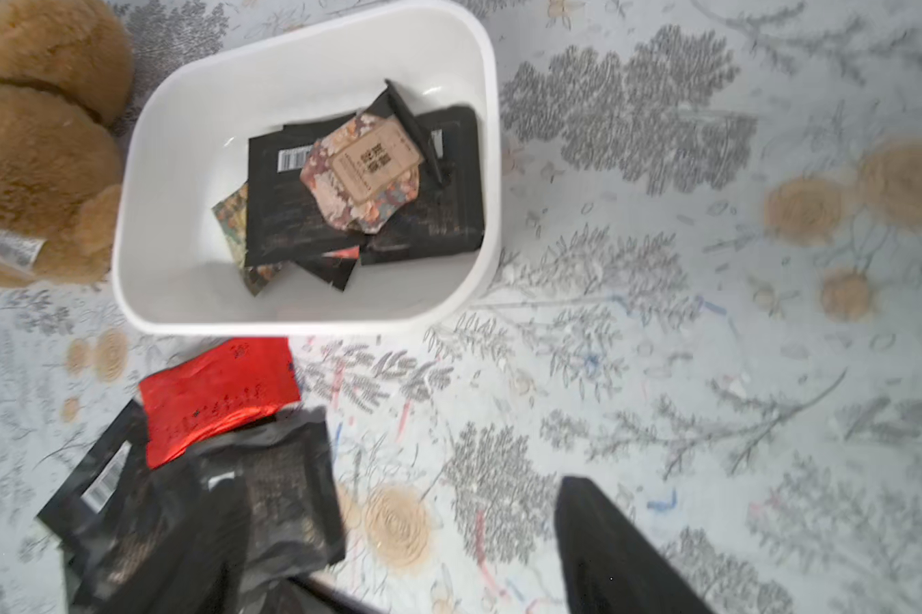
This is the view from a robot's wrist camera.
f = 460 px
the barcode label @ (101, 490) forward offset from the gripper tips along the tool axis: 12.7 cm
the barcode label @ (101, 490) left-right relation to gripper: left
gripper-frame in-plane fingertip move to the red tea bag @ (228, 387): left by 11.0 cm, then down by 11.5 cm
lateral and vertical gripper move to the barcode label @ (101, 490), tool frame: left by 19.0 cm, then down by 16.9 cm
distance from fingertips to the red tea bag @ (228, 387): 22.1 cm
